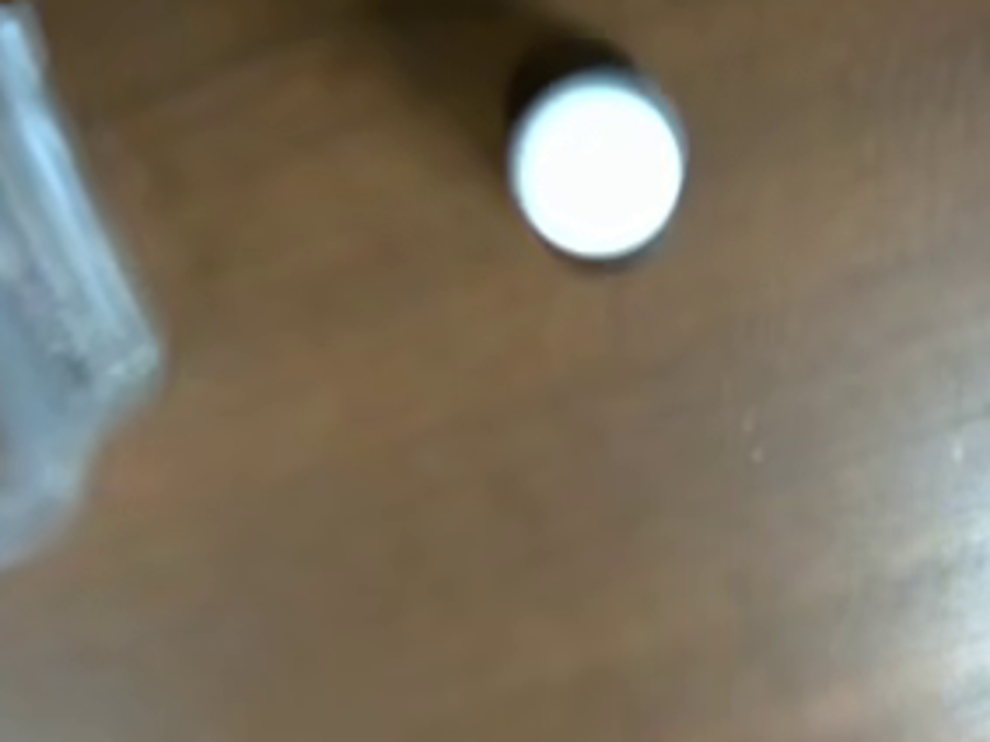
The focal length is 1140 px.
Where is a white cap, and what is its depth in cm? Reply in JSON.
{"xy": [592, 134], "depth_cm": 19.3}
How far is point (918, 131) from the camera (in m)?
0.30
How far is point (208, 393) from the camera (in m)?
0.32
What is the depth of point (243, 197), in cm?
30.1
